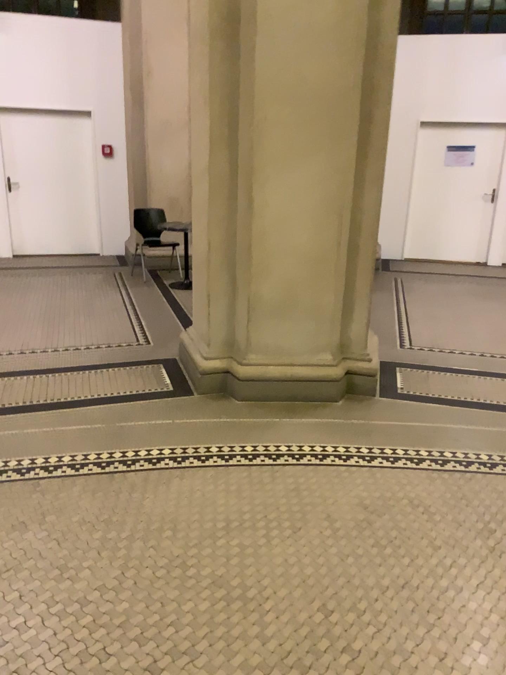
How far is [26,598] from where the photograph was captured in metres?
1.94

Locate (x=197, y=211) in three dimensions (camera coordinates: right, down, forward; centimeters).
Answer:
(-36, -80, 374)

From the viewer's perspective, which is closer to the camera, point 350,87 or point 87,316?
point 350,87

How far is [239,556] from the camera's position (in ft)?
7.10

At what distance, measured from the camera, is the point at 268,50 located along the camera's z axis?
9.92 ft

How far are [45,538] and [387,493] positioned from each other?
1.52 meters

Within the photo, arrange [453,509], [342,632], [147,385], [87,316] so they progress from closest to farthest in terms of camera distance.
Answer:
1. [342,632]
2. [453,509]
3. [147,385]
4. [87,316]

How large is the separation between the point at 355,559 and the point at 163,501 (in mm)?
881

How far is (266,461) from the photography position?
2869mm

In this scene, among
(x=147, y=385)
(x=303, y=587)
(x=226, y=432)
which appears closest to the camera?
(x=303, y=587)

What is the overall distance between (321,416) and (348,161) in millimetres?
1512

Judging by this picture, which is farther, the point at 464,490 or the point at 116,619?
the point at 464,490

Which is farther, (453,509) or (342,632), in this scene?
(453,509)

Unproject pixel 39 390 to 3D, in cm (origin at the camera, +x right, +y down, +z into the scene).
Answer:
(-137, 39, 358)

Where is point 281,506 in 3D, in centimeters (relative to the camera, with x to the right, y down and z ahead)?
(13, 79, 249)

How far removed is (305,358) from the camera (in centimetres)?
358

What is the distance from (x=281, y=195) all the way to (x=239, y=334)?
0.91 meters

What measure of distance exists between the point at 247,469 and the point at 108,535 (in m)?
0.78

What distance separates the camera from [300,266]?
11.1 feet

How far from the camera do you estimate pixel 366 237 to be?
3.42 metres

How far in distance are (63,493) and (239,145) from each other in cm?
210

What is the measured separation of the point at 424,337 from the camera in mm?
4883

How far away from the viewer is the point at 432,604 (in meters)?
1.96
